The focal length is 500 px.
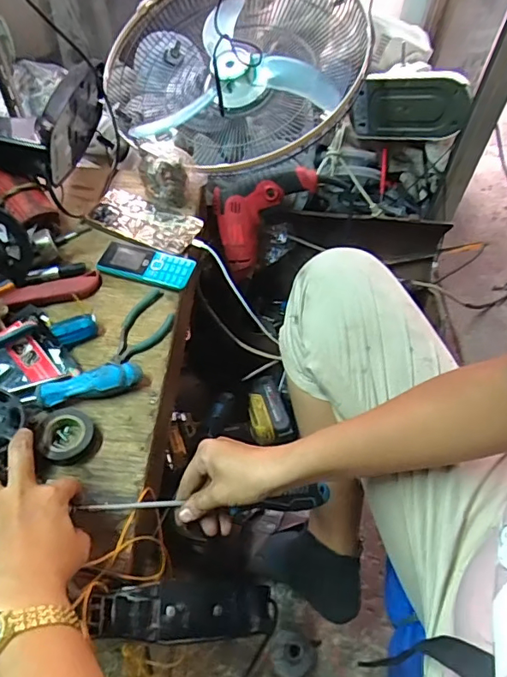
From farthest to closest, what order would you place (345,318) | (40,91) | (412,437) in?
(40,91) → (345,318) → (412,437)

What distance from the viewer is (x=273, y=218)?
87.4 cm

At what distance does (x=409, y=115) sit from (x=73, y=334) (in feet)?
2.166

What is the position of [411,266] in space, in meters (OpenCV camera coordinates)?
(0.307, -0.140, 0.968)

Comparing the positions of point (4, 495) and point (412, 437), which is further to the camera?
point (412, 437)

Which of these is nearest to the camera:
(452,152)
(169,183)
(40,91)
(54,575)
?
(54,575)

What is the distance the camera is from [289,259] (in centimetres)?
95.6

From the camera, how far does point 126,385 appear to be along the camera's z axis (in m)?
0.552

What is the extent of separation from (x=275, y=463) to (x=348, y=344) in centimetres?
14.7

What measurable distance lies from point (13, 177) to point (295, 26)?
0.602 m

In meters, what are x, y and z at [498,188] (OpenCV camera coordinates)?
(0.685, -0.421, 1.397)

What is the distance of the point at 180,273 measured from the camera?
0.659m

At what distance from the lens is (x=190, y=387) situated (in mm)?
955

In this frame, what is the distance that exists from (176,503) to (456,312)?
2.583ft

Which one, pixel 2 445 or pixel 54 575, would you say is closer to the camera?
pixel 54 575

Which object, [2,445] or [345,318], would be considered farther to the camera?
[345,318]

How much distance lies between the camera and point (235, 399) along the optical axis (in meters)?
0.881

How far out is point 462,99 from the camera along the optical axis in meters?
0.809

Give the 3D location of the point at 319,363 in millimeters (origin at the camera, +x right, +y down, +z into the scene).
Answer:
(70, 27, 533)

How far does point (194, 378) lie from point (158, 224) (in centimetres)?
33.5

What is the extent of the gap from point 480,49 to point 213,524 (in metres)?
0.976

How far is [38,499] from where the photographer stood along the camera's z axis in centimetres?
39.2

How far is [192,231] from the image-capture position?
712 mm
